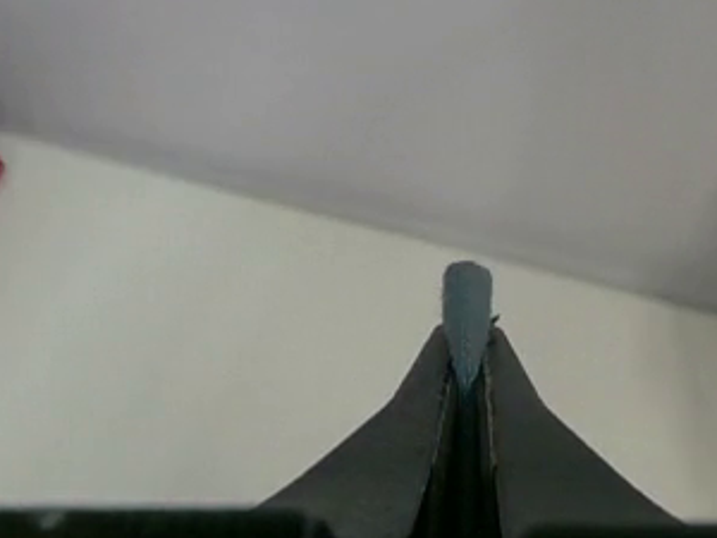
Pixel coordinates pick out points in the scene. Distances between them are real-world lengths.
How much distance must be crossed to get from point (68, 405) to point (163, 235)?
15.5 cm

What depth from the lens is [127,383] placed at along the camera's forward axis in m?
0.63

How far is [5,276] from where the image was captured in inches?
26.90

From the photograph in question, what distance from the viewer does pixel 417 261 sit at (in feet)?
2.35

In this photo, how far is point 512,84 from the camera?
24.85 inches

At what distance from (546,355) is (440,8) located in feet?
0.83

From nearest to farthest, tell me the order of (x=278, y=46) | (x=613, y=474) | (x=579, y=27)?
(x=613, y=474) → (x=579, y=27) → (x=278, y=46)

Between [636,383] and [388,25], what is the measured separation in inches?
11.96

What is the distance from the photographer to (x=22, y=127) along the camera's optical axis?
2.596 feet

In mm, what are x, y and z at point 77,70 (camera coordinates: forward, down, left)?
(731, -150, 210)

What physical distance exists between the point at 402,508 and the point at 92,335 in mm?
600

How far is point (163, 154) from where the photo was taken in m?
0.77

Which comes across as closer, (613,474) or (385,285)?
(613,474)

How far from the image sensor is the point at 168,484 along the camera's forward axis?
1.911 feet

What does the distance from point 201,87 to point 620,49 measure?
30.9 centimetres

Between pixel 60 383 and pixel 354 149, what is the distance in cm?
26.1

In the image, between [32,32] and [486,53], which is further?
[32,32]

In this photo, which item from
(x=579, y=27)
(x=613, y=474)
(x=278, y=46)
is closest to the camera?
(x=613, y=474)

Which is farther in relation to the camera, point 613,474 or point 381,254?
point 381,254

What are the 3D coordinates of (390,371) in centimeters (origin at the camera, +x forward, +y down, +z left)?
(64.5, 7.0, -2.3)

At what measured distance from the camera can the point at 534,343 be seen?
66.9cm

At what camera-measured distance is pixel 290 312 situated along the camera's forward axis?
0.68 meters

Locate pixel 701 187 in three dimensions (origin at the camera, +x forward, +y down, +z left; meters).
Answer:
(0.646, -0.058, -0.246)
